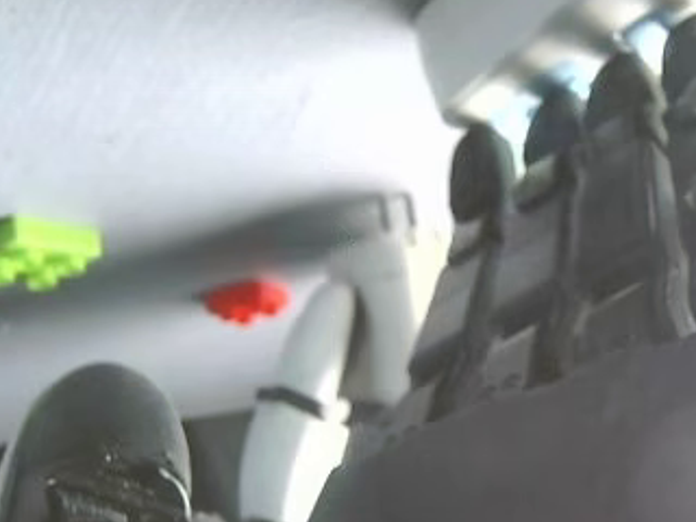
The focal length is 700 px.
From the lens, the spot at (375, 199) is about 29.8cm away.
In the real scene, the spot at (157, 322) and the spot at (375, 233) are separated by 14.0cm, point to point.
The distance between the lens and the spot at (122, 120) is 20.9cm.
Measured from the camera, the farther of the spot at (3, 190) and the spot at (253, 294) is the spot at (253, 294).
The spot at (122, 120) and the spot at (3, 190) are 5.1cm apart.
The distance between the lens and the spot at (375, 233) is 33.0cm.
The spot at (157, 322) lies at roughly 40.1cm from the camera.
